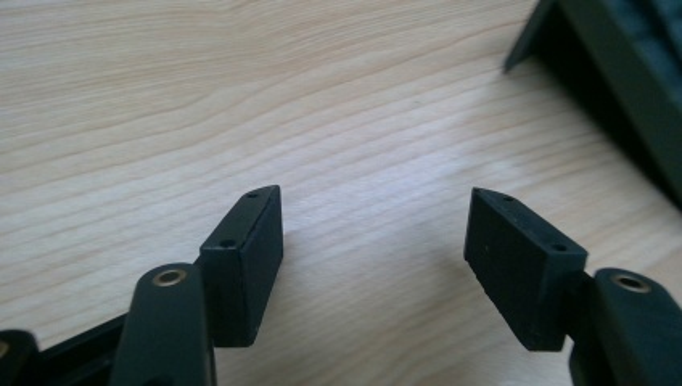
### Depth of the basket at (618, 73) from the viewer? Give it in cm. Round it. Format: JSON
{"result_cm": 11}

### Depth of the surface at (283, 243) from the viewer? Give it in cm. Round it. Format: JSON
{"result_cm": 11}

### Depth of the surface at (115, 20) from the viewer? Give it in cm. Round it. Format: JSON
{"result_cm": 15}

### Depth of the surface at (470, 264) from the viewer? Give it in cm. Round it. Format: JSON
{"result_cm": 11}

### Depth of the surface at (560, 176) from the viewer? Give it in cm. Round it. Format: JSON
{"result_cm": 13}

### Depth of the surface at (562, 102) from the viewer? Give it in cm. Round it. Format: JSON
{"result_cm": 14}

